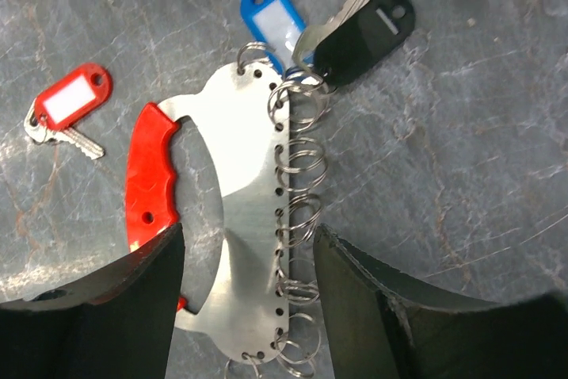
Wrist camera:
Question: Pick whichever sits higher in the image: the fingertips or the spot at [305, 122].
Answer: The spot at [305, 122].

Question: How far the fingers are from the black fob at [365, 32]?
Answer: 0.099 m.

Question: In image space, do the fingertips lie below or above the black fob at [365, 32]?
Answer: Below.

